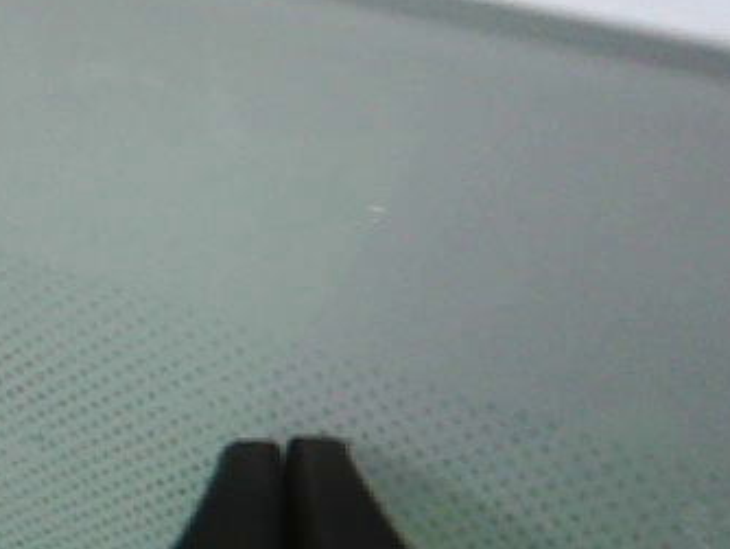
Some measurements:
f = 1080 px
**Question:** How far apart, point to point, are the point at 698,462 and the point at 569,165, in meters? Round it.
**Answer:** 0.03 meters

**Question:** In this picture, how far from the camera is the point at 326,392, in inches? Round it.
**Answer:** 5 inches

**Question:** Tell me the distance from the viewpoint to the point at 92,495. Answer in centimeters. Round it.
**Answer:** 14 centimeters

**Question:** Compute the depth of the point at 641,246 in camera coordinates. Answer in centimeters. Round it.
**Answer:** 10 centimeters

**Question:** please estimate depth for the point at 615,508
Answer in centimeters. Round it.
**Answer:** 12 centimeters

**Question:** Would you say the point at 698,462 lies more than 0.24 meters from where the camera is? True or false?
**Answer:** false

